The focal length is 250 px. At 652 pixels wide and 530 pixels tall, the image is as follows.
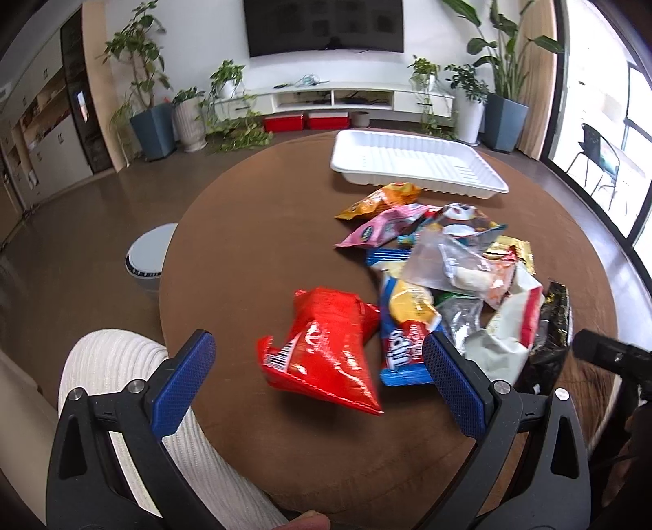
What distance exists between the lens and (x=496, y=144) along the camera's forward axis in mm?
1526

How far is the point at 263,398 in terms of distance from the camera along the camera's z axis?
156 millimetres

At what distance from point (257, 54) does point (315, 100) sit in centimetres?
68.1

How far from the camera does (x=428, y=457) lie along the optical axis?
10.8 cm

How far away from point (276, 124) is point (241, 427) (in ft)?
7.174

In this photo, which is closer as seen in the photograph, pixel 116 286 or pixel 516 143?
pixel 116 286

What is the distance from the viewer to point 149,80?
1.424 metres

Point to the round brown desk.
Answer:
(253, 261)

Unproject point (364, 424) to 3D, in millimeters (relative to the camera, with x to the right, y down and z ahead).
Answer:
(31, 108, 139)

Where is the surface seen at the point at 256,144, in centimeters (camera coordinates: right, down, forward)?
(-48.9, -92.2, 180.9)

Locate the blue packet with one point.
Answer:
(403, 350)

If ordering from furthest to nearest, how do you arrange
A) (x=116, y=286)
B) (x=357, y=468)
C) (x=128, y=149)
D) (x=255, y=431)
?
(x=128, y=149) → (x=116, y=286) → (x=255, y=431) → (x=357, y=468)

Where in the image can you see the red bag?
(322, 347)

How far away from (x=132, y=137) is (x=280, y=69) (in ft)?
5.588

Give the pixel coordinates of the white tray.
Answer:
[416,163]

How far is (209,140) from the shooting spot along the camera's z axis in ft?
6.912

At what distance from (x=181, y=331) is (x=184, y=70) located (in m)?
2.551

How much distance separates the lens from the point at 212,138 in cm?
210.7

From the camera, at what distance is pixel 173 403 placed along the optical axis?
0.062 m

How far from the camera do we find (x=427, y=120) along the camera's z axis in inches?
62.71

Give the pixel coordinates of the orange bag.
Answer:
[378,199]

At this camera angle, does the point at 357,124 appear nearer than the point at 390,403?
No
